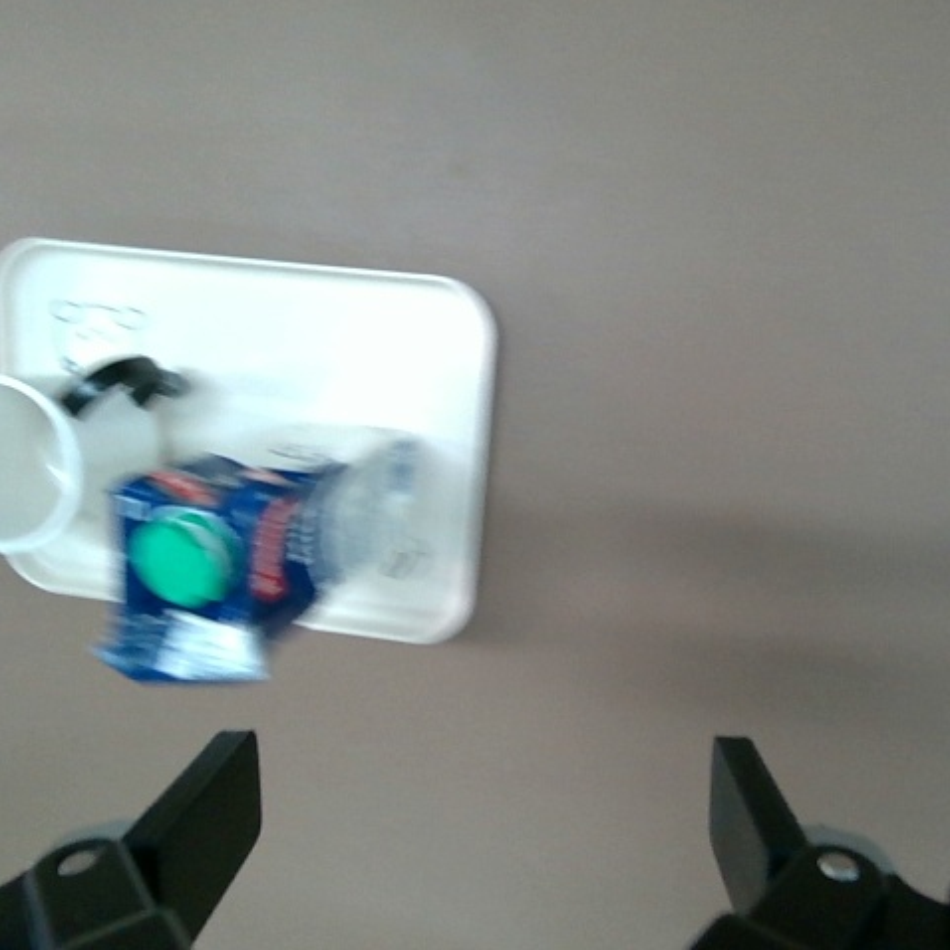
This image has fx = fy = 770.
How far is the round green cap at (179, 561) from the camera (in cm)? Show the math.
Real size ≈ 3.5 cm
Edges: (135, 573), (227, 550)
Apparent size = √((227 − 135)² + (573 − 550)²) = 95 px
Distance from the camera = focal length × real size ÷ apparent size = 770 × 3.5 ÷ 95 = 28.4 cm
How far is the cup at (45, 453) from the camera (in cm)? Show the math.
Real size ≈ 8.2 cm
Edges: (41, 383), (52, 539)
Apparent size = √((52 − 41)² + (539 − 383)²) = 156 px
Distance from the camera = focal length × real size ÷ apparent size = 770 × 8.2 ÷ 156 = 40.5 cm
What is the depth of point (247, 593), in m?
0.280
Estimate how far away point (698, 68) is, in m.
0.409
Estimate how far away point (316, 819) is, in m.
0.514
